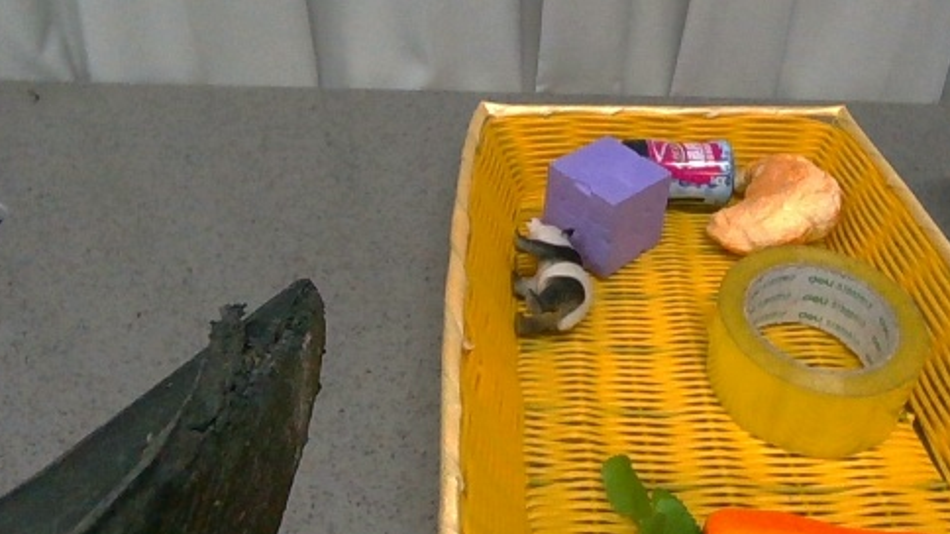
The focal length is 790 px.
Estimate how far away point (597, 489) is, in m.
0.376
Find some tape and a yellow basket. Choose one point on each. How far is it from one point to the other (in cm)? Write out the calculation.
Tape: at (805, 405), depth ≈ 38.3 cm
Yellow basket: at (456, 372), depth ≈ 35.1 cm
Offset across the image ≈ 16.8 cm
Depth offset = 38.3 - 35.1 = 3.2 cm
Straight-line distance = sqrt(offset across the image^2 + depth offset^2) = sqrt(16.8^2 + 3.2^2) = 17.1 cm
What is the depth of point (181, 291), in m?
0.485
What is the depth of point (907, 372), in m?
0.388
